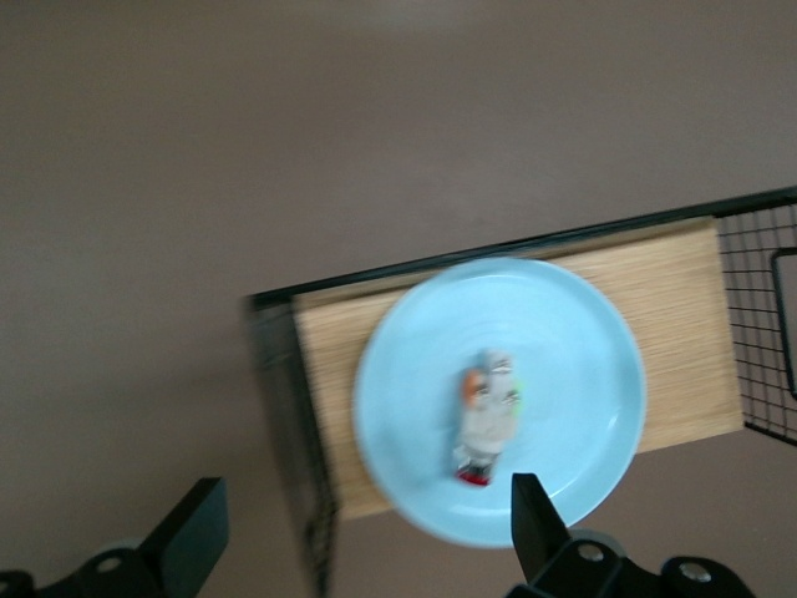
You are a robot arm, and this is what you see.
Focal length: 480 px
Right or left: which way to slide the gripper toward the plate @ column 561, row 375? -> Right.
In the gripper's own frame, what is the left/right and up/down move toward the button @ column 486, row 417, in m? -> Right 0.066 meters and down 0.026 meters.
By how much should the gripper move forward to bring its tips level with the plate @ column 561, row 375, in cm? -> Approx. 15.8 centimeters.
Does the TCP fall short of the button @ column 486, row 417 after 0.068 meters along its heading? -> Yes.
